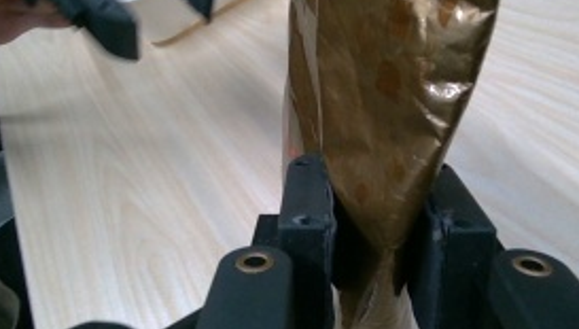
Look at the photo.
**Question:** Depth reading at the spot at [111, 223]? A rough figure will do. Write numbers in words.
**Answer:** twenty-nine centimetres

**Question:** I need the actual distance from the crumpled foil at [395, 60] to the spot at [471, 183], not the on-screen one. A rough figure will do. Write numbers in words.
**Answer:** eighteen centimetres

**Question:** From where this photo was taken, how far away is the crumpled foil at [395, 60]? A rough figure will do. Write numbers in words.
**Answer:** seven centimetres

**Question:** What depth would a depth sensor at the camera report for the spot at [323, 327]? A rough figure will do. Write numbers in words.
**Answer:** eight centimetres

